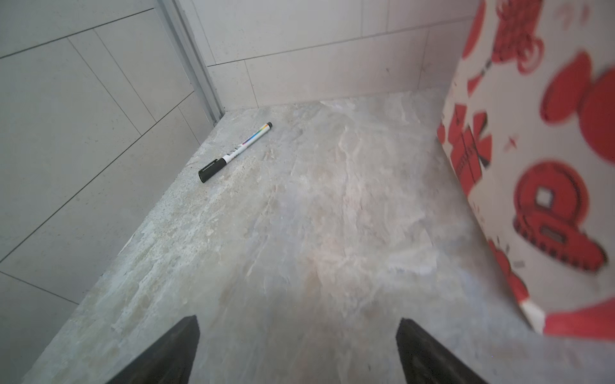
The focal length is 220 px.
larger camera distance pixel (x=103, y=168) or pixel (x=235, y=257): Pixel (x=103, y=168)
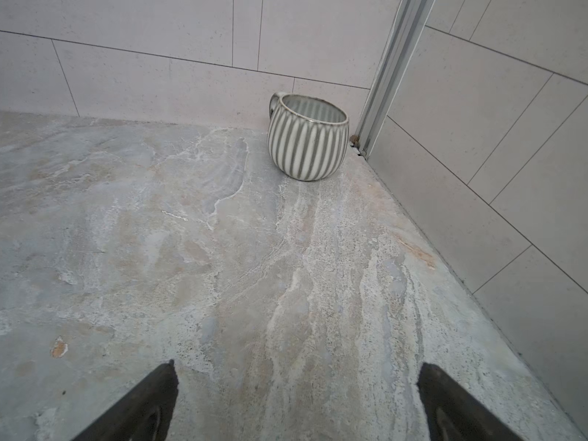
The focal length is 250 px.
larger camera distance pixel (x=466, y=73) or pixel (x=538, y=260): Pixel (x=466, y=73)
